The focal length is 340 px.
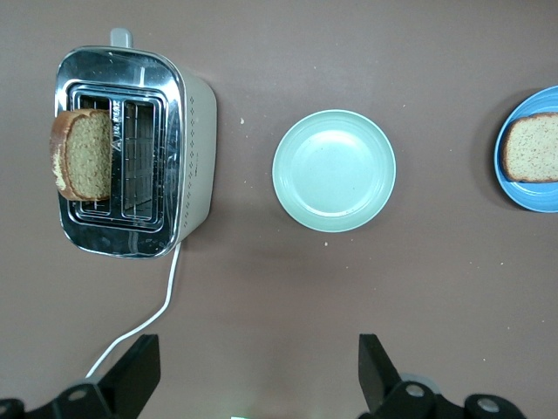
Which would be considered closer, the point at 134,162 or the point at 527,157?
the point at 134,162

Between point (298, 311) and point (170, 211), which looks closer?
point (170, 211)

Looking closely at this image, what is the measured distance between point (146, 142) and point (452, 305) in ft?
1.896

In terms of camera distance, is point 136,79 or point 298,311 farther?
point 298,311

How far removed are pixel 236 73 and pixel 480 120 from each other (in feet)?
1.318

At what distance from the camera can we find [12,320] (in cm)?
65.7

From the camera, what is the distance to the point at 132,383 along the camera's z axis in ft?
0.404

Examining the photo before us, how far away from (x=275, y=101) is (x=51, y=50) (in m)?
0.375

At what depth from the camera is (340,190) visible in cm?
56.9

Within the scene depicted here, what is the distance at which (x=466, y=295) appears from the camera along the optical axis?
60.8 centimetres

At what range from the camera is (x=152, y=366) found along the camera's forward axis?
0.470 feet

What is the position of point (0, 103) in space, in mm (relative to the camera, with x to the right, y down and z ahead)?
(-477, -186, 568)

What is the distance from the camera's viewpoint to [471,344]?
2.062 ft

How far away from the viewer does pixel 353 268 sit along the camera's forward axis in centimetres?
60.6

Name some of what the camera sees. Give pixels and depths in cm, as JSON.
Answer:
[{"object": "toaster", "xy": [132, 148], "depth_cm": 41.1}]

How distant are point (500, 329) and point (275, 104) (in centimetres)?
57.6

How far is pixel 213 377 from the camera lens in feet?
2.185

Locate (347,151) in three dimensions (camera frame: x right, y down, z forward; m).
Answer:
(0.108, -0.101, 0.554)
